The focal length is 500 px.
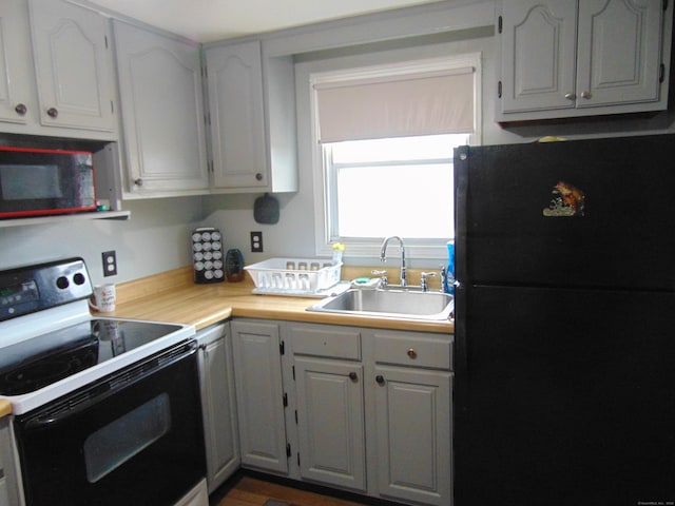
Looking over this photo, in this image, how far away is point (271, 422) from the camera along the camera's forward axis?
91.8 inches

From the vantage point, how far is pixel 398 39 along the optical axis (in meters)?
2.48

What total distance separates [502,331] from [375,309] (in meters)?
0.87

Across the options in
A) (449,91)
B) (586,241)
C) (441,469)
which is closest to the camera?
(586,241)

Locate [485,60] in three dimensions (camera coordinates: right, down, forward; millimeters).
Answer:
(697, -906, 2359)

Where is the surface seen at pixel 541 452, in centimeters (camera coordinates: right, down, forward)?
(72, 70, 177)

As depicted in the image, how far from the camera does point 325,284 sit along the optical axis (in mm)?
2533

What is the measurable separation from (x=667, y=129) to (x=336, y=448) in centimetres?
197

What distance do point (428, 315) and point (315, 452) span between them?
0.81 meters

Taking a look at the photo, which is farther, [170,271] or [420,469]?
[170,271]

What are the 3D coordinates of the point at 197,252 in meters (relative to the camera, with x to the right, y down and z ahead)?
(-0.79, 0.00, 2.85)

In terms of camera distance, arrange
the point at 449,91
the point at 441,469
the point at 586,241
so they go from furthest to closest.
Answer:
the point at 449,91
the point at 441,469
the point at 586,241

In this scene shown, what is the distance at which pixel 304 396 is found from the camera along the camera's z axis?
2.24 metres

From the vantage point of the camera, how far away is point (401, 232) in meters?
2.70

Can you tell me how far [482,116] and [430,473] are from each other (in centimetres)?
163

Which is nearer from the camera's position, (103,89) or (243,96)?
(103,89)

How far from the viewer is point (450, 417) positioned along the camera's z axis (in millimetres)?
1978

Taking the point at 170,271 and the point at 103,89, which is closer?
the point at 103,89

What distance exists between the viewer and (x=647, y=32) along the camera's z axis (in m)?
1.85

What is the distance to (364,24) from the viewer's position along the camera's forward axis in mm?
2336

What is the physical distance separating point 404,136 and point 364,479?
1628 mm

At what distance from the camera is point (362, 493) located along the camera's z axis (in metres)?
2.23

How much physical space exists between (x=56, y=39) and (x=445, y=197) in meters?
1.83
